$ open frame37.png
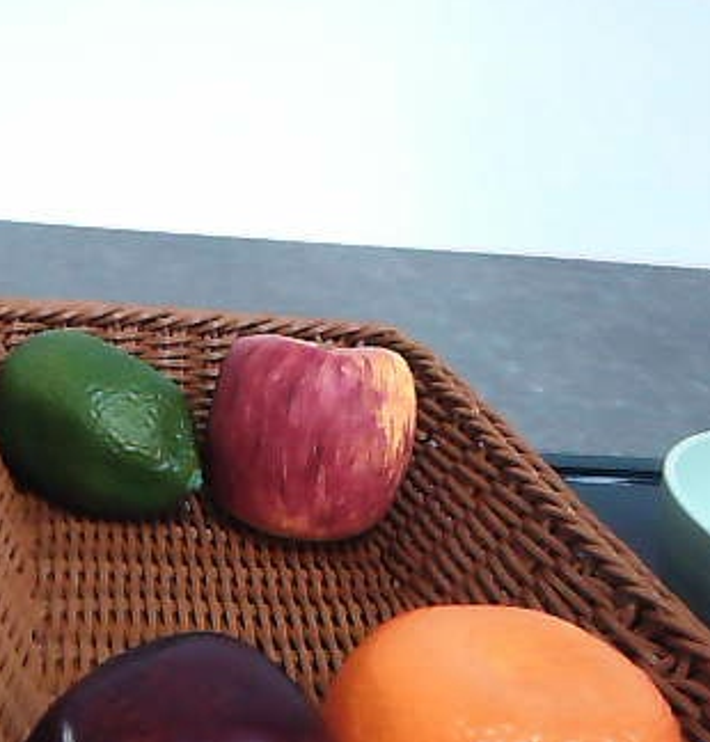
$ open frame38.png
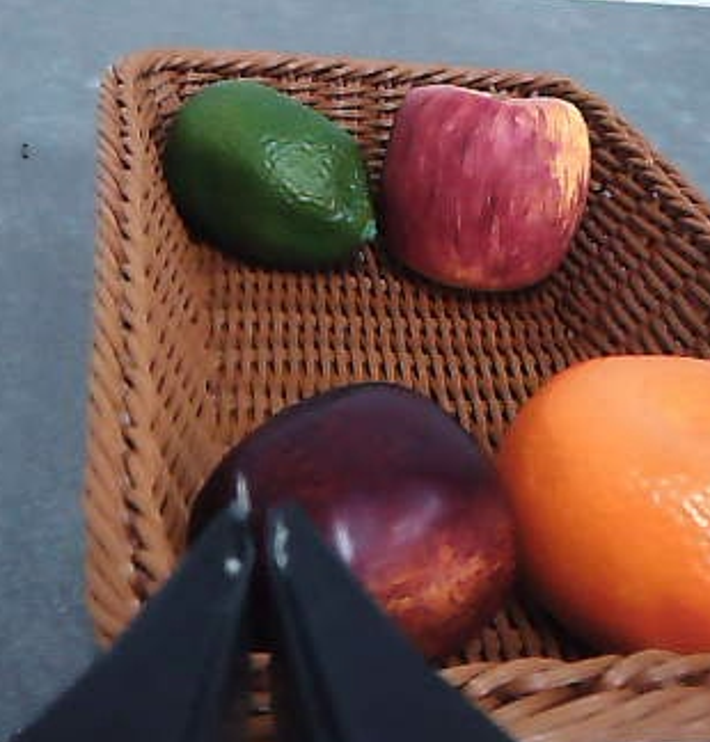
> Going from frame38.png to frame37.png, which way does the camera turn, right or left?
right
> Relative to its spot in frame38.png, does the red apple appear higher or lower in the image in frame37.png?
lower
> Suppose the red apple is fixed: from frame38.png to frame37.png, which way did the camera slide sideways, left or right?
right
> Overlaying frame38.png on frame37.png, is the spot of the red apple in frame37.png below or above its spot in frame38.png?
below
